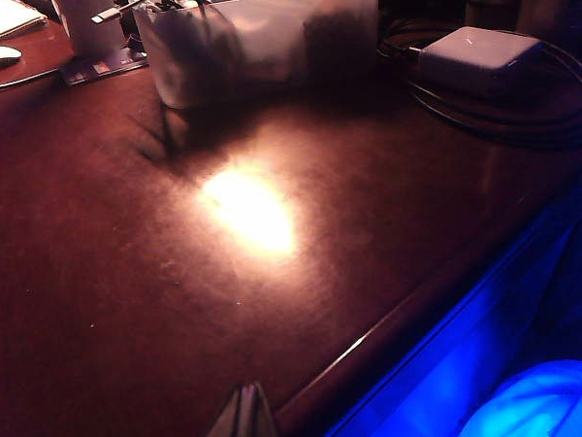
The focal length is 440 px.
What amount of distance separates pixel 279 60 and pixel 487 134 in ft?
0.629

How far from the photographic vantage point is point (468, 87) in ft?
1.231

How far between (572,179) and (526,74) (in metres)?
0.137

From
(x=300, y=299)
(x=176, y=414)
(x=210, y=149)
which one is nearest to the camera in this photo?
(x=176, y=414)

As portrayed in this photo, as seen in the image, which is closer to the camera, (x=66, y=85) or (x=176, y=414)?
(x=176, y=414)

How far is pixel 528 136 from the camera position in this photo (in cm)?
32.3

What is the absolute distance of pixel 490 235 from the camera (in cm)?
25.3

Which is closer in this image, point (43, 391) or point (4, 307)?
point (43, 391)

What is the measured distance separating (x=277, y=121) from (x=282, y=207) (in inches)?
4.70

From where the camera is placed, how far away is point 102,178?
0.335 meters

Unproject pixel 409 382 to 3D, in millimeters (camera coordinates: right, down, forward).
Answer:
(59, 81, 219)

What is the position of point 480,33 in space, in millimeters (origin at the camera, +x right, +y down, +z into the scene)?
(177, -172, 414)

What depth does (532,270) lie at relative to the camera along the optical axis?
11.28 inches

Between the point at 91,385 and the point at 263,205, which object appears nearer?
the point at 91,385

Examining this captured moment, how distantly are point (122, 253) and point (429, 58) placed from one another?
306 millimetres

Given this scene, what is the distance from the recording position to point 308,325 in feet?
0.704

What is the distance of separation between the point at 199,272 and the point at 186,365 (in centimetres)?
5.9

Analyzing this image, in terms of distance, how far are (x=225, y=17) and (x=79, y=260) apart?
232mm

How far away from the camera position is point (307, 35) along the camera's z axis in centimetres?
39.8

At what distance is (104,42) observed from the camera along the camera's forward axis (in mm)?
535

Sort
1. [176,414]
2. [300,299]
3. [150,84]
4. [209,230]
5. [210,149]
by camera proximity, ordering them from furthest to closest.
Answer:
[150,84] > [210,149] > [209,230] > [300,299] > [176,414]

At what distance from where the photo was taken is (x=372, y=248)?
25.2cm

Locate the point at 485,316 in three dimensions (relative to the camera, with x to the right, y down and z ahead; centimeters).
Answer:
(11.5, 5.8, 26.2)
